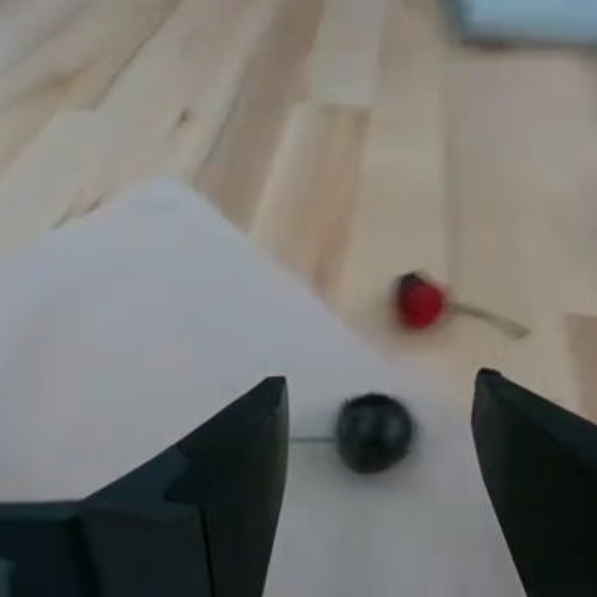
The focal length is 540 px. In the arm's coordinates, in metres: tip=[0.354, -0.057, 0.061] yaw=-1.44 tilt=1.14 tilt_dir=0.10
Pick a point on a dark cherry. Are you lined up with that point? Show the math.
Dark cherry: pixel (373, 433)
Going straight down, the gripper lands at: (349, 533)
Error right in the picture ≈ 0.007 m
Error up in the picture ≈ 0.021 m
Picture right, in the arm's axes = (cos(yaw), sin(yaw)) = (cos(-1.44), sin(-1.44)) = (0.130, -0.991)
Picture up, in the arm's axes = (-sin(yaw), cos(yaw)) = (0.991, 0.130)
Move = error right × picture right + error up × picture up = 0.007 × (0.130, -0.991) + 0.021 × (0.991, 0.130) = (0.022, -0.004) m
New position = tip + move = (0.354, -0.057) + (0.022, -0.004) = (0.376, -0.061) m
Length of the move = √(0.022² + (-0.004)²) = 0.022 m
Lined up (within 0.02 m)? 0.022 ≥ 0.02, so no
